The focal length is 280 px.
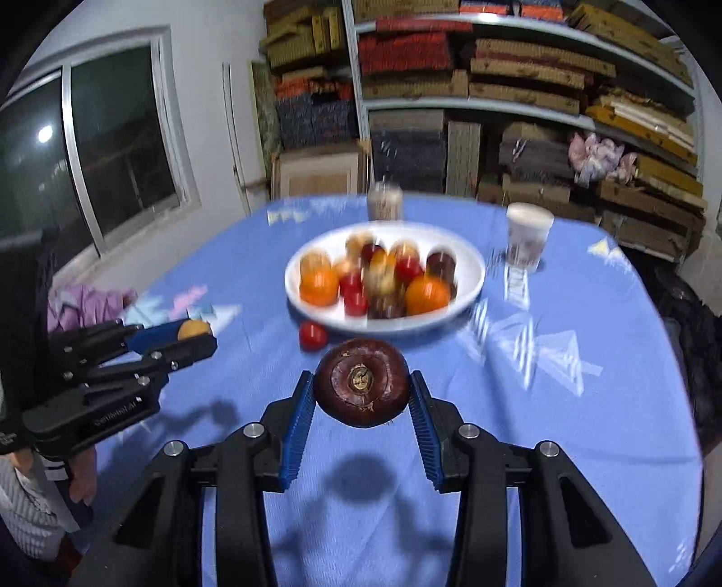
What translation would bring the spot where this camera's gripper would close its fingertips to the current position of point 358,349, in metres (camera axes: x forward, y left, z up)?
(-0.008, 0.003, 0.019)

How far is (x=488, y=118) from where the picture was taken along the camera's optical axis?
1.02 m

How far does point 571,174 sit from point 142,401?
149.2 centimetres

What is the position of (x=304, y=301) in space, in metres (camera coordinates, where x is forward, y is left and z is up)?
(0.322, 0.068, 0.008)

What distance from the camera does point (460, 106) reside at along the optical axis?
0.98 metres

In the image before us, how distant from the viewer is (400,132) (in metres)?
1.21

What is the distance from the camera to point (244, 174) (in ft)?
4.65

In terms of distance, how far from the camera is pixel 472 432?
7.1cm

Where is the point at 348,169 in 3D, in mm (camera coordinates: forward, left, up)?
(1328, 76, 727)

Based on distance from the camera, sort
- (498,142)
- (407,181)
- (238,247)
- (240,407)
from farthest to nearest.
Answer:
(407,181)
(498,142)
(238,247)
(240,407)

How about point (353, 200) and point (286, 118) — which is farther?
point (286, 118)

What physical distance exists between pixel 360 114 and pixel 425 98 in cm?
36.7

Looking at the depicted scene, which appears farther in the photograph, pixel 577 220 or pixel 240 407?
pixel 577 220

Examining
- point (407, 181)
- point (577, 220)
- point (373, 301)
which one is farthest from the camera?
point (407, 181)

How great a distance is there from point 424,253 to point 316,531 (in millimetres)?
380

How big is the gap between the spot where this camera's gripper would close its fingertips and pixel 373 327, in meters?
0.13

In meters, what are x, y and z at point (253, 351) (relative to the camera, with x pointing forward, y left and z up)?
(0.300, 0.125, -0.049)

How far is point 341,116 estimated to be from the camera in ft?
4.25

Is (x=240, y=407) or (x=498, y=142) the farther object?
(x=498, y=142)

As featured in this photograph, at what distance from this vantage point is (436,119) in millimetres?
1093

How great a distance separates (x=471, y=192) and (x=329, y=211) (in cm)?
95.7

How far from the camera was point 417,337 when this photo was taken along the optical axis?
292 mm

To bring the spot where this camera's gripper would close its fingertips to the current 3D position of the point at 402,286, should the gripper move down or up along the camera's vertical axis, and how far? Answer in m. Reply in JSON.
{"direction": "up", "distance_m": 0.061}

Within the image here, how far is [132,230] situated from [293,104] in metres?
1.19

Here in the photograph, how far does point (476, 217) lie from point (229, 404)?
21.31 inches

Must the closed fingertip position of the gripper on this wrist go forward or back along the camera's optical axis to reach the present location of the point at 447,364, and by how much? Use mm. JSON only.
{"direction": "forward", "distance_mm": 130}

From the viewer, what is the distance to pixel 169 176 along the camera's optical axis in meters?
1.09
